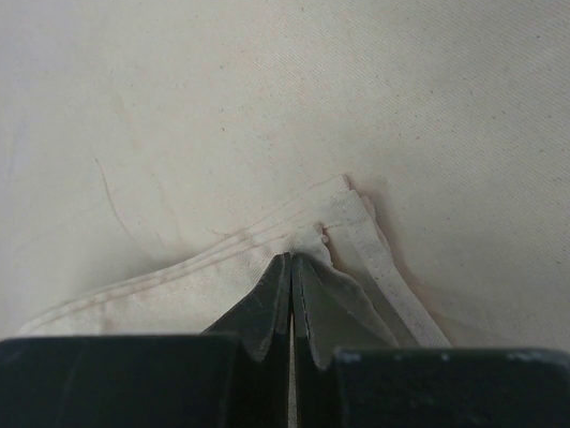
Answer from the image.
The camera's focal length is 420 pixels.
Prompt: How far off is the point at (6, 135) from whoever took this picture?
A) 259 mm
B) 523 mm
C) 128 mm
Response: A

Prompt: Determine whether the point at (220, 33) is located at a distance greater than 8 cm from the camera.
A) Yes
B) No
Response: A

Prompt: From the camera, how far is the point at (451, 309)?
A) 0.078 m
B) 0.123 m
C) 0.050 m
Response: B

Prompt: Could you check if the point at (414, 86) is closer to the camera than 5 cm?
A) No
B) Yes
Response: A

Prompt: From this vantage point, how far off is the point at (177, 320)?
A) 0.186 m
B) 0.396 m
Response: A

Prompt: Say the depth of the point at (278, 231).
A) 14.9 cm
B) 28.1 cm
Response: A

